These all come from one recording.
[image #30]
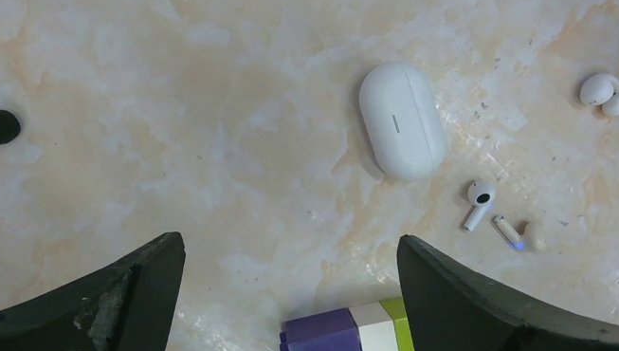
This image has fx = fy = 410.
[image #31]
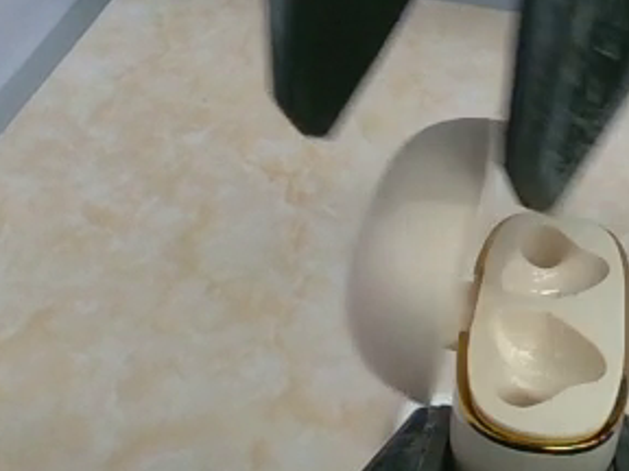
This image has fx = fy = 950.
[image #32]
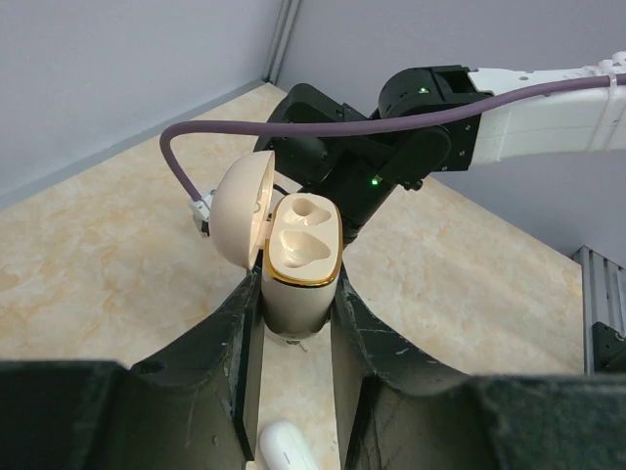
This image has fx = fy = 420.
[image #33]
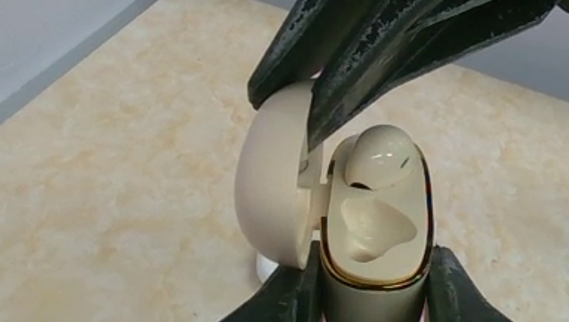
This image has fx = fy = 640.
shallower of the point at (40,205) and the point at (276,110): point at (276,110)
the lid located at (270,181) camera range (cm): 12.1
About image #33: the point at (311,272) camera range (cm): 12.3
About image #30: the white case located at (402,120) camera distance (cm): 22.5
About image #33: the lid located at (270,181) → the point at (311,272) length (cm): 1.9
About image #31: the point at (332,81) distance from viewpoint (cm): 13.2
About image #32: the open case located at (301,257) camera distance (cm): 12.5
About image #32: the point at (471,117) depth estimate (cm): 29.8
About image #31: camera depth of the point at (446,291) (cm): 11.8
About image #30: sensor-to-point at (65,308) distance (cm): 7.7
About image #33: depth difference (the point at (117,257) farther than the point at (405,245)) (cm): 38.7
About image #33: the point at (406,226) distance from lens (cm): 12.8
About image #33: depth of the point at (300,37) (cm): 13.6
